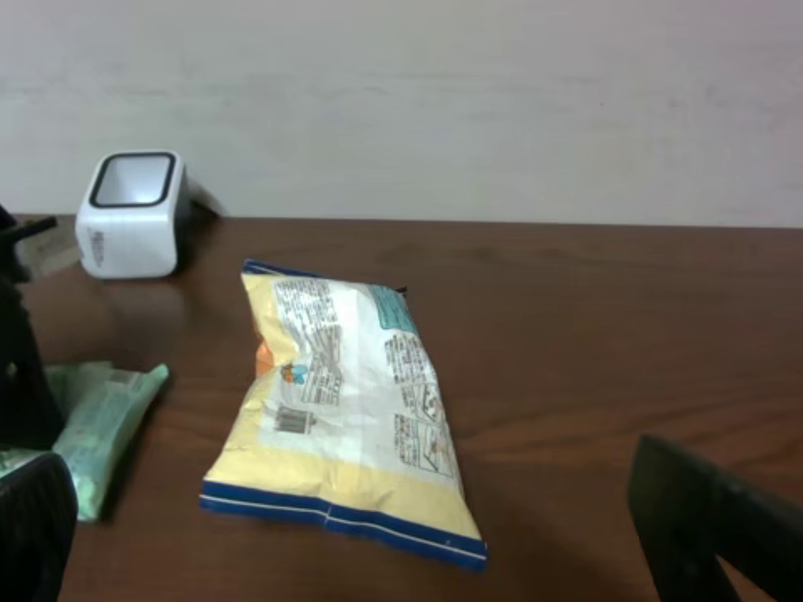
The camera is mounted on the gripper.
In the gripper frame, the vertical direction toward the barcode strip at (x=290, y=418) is down.
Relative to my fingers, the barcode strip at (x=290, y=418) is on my left.
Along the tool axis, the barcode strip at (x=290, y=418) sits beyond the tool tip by 146 mm.
